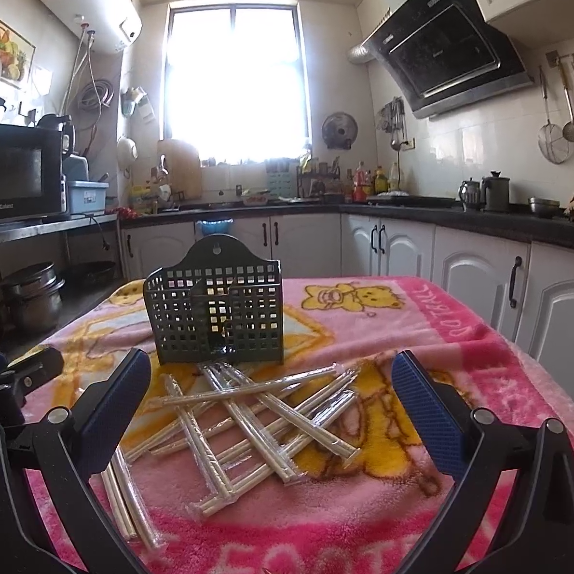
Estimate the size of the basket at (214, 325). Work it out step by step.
Physical size ≈ 17.1 cm
Opposite edges: (212, 235), (213, 359)
Apparent size = sqrt((213 - 212)^2 + (359 - 235)^2) = 124 px
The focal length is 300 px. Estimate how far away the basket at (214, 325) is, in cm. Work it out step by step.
Depth = focal length * physical size / apparent size = 300 * 17.1 / 124 = 41.4 cm
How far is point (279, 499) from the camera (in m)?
0.17
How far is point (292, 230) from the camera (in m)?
1.64
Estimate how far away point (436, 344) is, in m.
0.37
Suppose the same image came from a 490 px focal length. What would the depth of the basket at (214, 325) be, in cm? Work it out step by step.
Depth = focal length * physical size / apparent size = 490 * 17.1 / 124 = 67.6 cm
